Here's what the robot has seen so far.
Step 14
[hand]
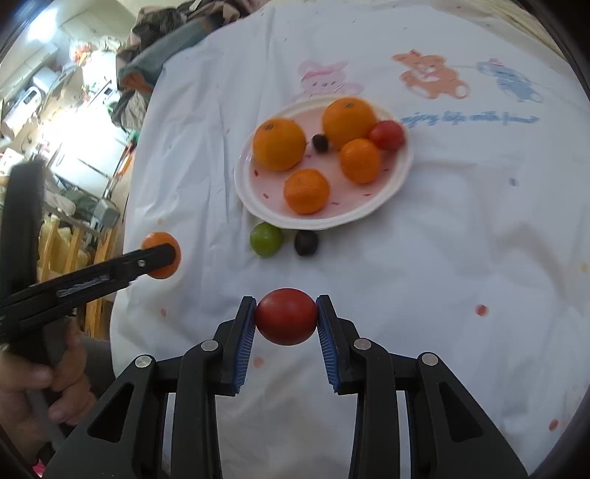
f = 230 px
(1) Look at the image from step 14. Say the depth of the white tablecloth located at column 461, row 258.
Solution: 5.8 in.
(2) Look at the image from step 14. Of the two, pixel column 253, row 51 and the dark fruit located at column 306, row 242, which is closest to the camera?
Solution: The dark fruit located at column 306, row 242.
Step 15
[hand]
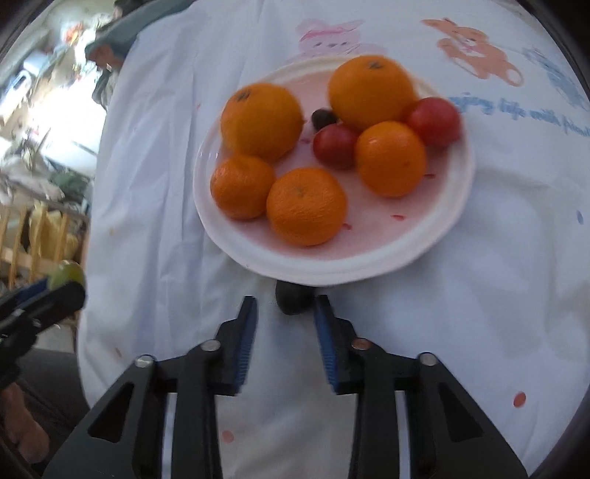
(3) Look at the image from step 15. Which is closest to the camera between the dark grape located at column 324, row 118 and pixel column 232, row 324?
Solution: Pixel column 232, row 324.
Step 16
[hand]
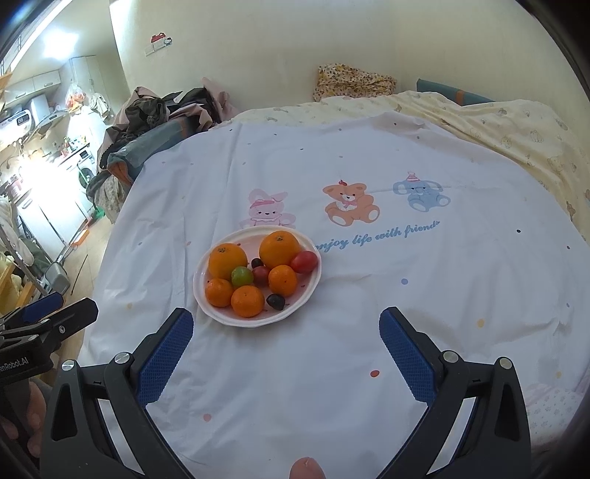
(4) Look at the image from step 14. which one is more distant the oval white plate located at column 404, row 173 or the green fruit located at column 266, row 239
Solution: The green fruit.
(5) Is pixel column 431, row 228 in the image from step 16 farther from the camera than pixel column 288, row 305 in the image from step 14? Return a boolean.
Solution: True
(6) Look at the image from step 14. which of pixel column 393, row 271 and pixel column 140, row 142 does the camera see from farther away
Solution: Pixel column 140, row 142.
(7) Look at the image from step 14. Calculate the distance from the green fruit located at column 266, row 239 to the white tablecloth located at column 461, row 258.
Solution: 7.0 in.
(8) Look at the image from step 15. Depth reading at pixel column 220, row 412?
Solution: 4.9 in.
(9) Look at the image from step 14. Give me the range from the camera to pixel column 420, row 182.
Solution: 7.2 in.
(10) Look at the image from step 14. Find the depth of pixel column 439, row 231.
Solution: 6.4 in.
